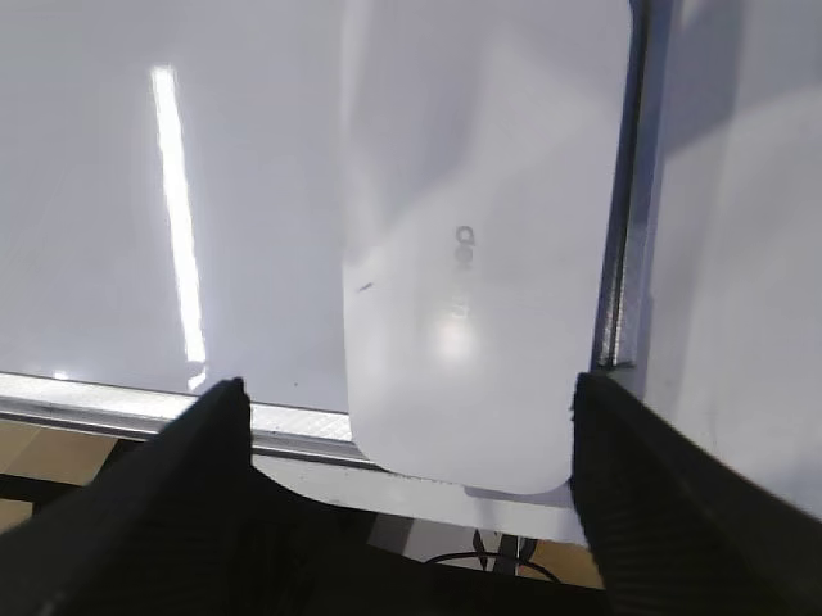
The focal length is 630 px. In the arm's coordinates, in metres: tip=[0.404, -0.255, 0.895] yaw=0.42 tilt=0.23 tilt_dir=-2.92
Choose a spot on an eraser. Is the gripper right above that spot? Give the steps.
Eraser: at (488, 231)
Where the gripper would land: (436, 339)
Offset right in the image: about 0.011 m
Offset up in the image: about 0.028 m
Image right, in the arm's axes = (cos(yaw), sin(yaw)) = (cos(0.42), sin(0.42)) = (0.913, 0.408)
Image up, in the arm's axes = (-sin(yaw), cos(yaw)) = (-0.408, 0.913)
Move = offset right * image right + offset up * image up = 0.011 * (0.913, 0.408) + 0.028 * (-0.408, 0.913) = (-0.001, 0.030) m
Target = tip + move = (0.404, -0.255) + (-0.001, 0.030) = (0.403, -0.225) m
Length of the move = sqrt((-0.001)^2 + 0.030^2) = 0.030 m
Lined up (within 0.02 m)? 0.030 >= 0.02, so no
